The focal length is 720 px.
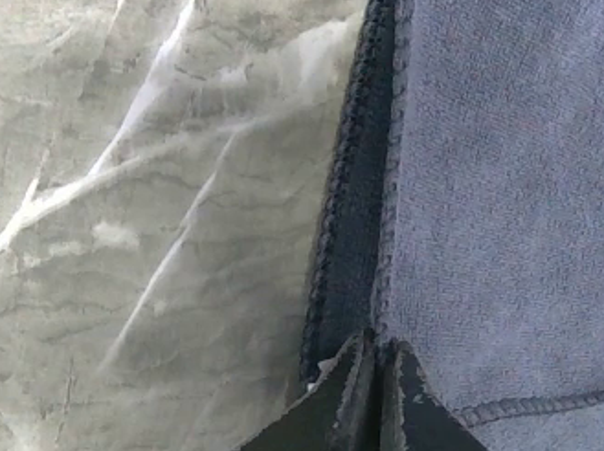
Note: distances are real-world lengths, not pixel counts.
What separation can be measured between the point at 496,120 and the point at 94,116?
0.090m

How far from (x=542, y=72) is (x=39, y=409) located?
5.40 inches

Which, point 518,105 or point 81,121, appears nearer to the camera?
point 81,121

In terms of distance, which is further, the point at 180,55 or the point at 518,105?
the point at 518,105

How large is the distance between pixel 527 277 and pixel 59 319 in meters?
0.115

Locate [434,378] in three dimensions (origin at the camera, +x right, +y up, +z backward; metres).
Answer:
(0.035, -0.041, -0.187)

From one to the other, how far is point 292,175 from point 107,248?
42 mm

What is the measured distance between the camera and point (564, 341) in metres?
0.201

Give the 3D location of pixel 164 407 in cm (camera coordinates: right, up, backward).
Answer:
(-3.1, -4.2, -16.9)

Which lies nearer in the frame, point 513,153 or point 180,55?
point 180,55

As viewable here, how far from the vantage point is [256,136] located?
158 mm

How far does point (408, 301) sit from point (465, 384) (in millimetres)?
34

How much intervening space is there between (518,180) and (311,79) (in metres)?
0.059

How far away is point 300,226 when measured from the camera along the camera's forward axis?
16.8 cm

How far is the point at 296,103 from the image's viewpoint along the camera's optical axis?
15.9 centimetres

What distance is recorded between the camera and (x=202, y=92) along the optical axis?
0.151 m

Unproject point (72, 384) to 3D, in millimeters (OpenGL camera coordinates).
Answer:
(-48, -34, -160)

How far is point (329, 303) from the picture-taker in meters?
0.174

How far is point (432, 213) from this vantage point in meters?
0.173

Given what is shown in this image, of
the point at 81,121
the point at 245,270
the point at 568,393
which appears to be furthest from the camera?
the point at 568,393

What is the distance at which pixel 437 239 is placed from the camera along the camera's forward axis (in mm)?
175

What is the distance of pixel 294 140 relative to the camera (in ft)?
0.529

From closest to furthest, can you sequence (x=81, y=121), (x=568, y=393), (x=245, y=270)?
(x=81, y=121), (x=245, y=270), (x=568, y=393)
